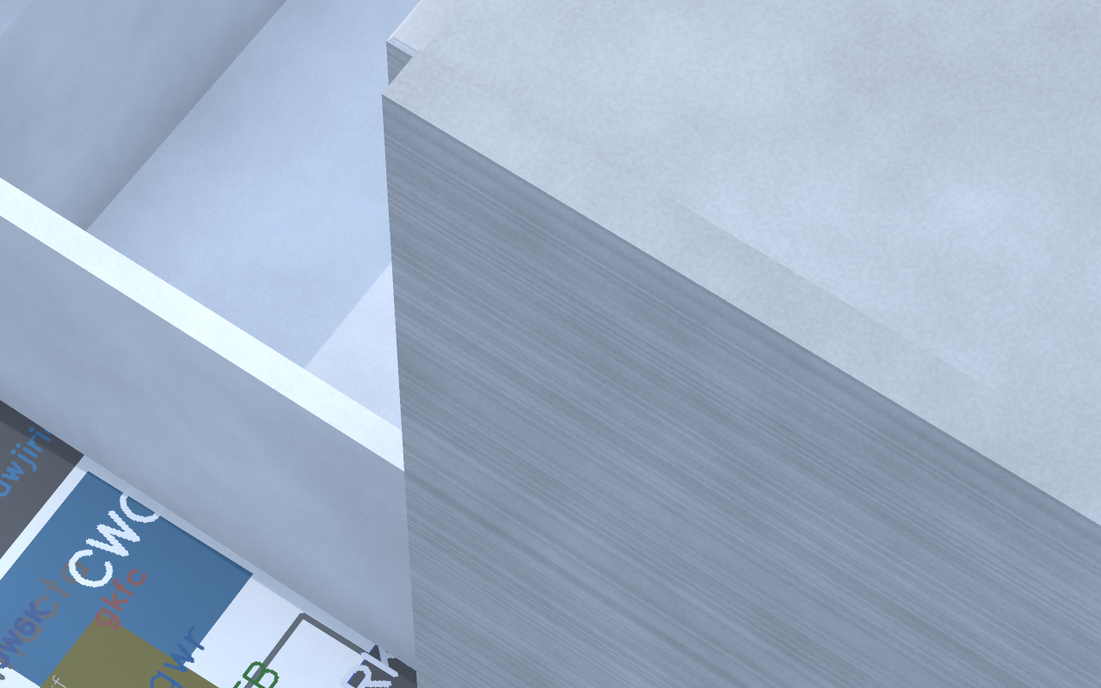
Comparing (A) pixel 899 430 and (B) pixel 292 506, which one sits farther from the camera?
(B) pixel 292 506

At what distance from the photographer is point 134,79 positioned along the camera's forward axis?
903mm

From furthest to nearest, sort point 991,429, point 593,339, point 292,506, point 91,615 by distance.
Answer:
point 91,615
point 292,506
point 593,339
point 991,429

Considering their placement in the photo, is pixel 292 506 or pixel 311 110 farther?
pixel 311 110

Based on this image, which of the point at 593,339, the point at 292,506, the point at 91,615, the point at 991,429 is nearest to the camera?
the point at 991,429

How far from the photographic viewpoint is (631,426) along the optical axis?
62.9 cm

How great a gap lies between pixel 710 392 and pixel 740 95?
0.052m

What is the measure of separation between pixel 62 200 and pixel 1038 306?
1.302ft

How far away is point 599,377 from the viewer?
62.1 centimetres

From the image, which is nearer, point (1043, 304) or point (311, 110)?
point (1043, 304)

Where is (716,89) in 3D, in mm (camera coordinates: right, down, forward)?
(28, -43, 587)

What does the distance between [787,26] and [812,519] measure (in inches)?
3.47

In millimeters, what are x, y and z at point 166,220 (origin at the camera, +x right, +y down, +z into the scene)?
(-104, -33, 930)

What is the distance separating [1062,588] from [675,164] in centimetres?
9.6

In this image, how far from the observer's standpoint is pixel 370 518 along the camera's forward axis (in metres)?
0.807

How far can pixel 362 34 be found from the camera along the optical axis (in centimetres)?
95.8

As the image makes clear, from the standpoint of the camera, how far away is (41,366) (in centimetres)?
86.6

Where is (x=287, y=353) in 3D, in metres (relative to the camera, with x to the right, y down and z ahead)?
(-0.069, 0.002, 0.911)

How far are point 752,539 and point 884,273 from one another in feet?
0.270

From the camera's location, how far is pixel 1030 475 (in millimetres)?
553

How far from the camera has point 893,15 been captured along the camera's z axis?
595 millimetres

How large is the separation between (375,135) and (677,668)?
0.904ft

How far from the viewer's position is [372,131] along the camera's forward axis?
944 millimetres
